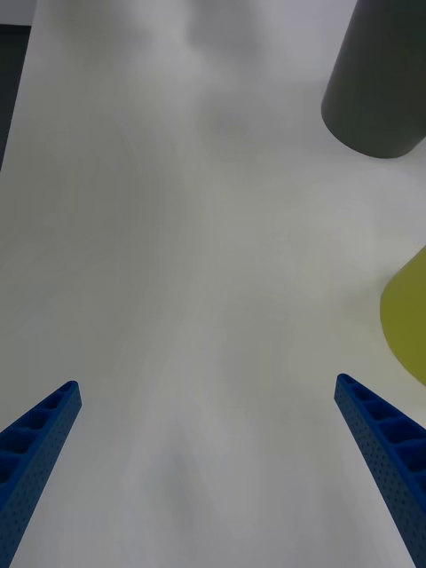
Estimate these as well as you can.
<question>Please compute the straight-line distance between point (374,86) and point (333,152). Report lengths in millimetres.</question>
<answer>99 millimeters</answer>
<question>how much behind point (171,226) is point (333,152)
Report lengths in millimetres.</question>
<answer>92 millimeters</answer>
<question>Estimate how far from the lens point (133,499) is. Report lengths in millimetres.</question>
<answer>287 millimeters</answer>
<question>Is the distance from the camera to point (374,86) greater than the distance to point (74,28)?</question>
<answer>no</answer>
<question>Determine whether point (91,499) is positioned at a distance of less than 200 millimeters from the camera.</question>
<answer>no</answer>
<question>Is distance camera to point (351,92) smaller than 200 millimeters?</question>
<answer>no</answer>
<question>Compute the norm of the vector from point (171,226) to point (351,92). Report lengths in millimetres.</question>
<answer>291 millimeters</answer>
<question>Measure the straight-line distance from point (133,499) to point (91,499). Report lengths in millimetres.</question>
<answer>33 millimeters</answer>
